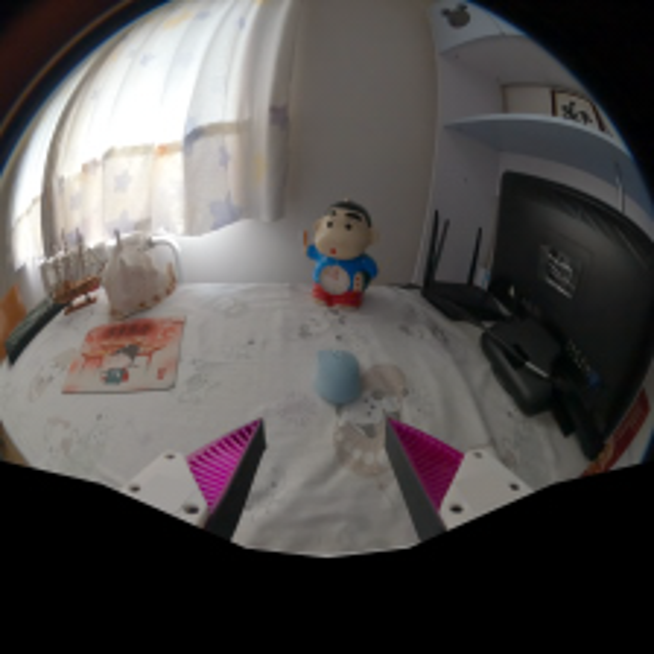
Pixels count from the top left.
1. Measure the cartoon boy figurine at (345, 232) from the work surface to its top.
It's 0.20 meters tall.
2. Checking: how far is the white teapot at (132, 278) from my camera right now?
Approximately 0.42 meters.
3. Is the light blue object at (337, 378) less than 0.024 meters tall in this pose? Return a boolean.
false
